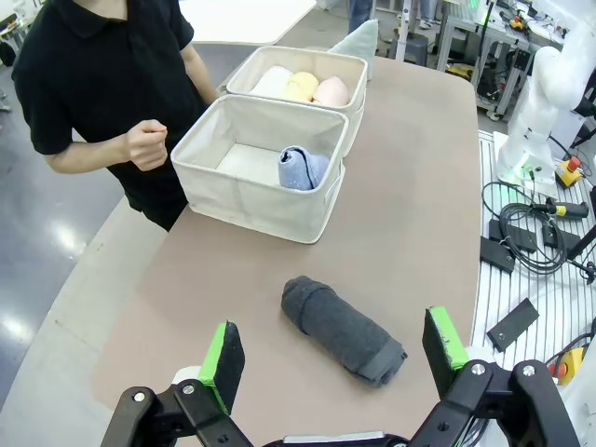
Input: Depth reading at the spot at pixel 488,424?
Output: The spot at pixel 488,424 appears at a camera distance of 49.7 cm.
Input: closest to cam between the spot at pixel 440,53 and the spot at pixel 512,195?
Output: From the camera's viewpoint, the closer of the spot at pixel 440,53 and the spot at pixel 512,195 is the spot at pixel 512,195.
Input: Tell which is farther away: the spot at pixel 487,153 or the spot at pixel 520,38.
Output: Looking at the spot at pixel 487,153 and the spot at pixel 520,38, the one further back is the spot at pixel 520,38.
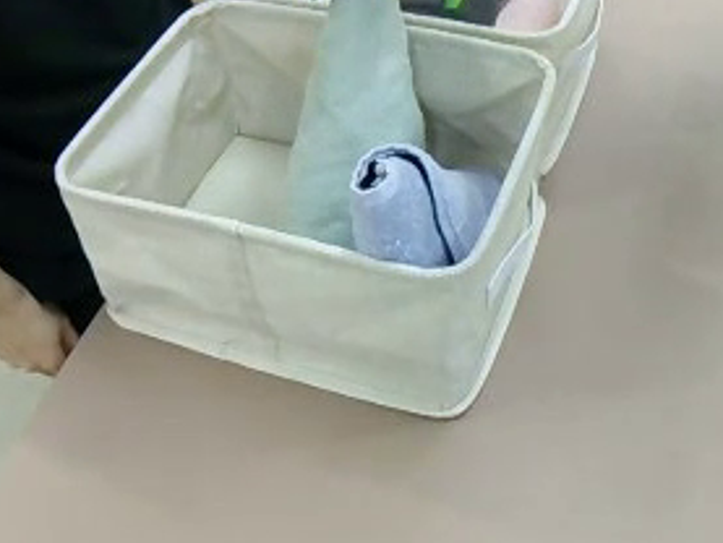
Input: Depth reading at the spot at pixel 291,58?
Output: The spot at pixel 291,58 appears at a camera distance of 71.4 cm.
Input: closest to cam between the spot at pixel 118,291 and the spot at pixel 63,340?
Output: From the camera's viewpoint, the closer of the spot at pixel 118,291 and the spot at pixel 63,340 is the spot at pixel 118,291.
Input: Tell which is farther away: the spot at pixel 703,442 or the spot at pixel 591,233.
Output: Looking at the spot at pixel 703,442 and the spot at pixel 591,233, the one further back is the spot at pixel 591,233.
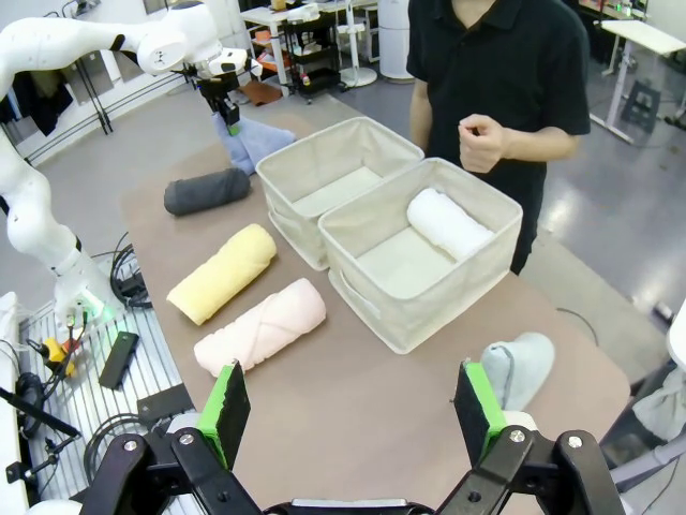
Input: Depth reading at the spot at pixel 152,112?
Output: The spot at pixel 152,112 appears at a camera distance of 340.8 cm.
Input: closest to cam between the spot at pixel 636,34 and the spot at pixel 440,475?
Output: From the camera's viewpoint, the closer of the spot at pixel 636,34 and the spot at pixel 440,475 is the spot at pixel 440,475.
Input: Tell which is farther away: the spot at pixel 594,134 or the spot at pixel 69,430.
Output: Looking at the spot at pixel 594,134 and the spot at pixel 69,430, the one further back is the spot at pixel 594,134.
